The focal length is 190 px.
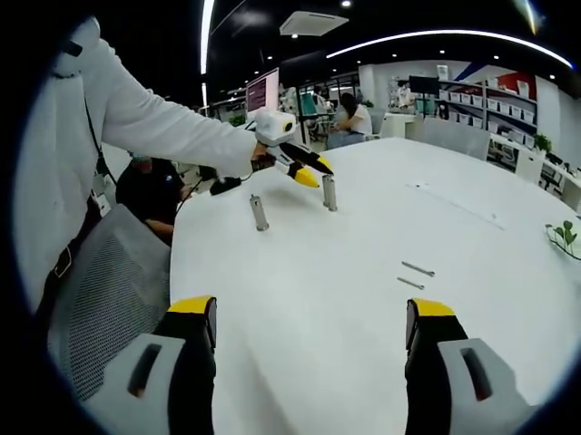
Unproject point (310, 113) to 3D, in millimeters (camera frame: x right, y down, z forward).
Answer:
(89, -1077, 1764)

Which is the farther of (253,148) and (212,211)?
(212,211)

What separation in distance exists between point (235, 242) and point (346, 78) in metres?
6.465

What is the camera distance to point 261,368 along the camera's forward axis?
148 millimetres

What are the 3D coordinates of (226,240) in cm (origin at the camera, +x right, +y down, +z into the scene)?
(-14.6, 4.3, 34.9)

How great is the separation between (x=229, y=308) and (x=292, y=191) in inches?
13.42

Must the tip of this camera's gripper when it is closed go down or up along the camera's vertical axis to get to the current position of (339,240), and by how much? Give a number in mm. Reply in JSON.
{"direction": "up", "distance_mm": 26}

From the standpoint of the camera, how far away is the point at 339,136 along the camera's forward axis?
2085 millimetres

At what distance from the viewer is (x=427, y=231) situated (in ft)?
0.930

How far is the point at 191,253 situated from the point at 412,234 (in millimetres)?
409

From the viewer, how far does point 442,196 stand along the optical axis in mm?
372

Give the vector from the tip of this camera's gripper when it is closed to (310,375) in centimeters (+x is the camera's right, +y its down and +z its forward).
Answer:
(0.3, 8.8, 1.2)

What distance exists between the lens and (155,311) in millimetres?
216

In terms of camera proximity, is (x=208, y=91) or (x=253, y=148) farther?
(x=208, y=91)

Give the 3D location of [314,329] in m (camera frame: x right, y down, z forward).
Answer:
(0.013, 0.120, 0.183)

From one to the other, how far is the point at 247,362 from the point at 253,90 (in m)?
1.079

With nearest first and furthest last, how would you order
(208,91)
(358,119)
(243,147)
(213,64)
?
1. (243,147)
2. (358,119)
3. (213,64)
4. (208,91)

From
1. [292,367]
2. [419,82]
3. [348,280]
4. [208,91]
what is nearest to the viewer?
[292,367]

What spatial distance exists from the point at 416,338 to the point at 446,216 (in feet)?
1.027

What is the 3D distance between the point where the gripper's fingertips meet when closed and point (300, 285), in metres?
0.118

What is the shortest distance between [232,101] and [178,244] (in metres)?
5.653

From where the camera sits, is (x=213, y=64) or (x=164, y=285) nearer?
(x=164, y=285)

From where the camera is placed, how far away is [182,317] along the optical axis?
105 millimetres

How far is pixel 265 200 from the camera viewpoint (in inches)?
18.58

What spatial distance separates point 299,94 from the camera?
65.83 inches

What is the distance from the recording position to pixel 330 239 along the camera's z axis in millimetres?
309

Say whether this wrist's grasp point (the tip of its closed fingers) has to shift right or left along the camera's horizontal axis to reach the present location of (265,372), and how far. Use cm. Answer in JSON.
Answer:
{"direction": "left", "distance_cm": 4.1}
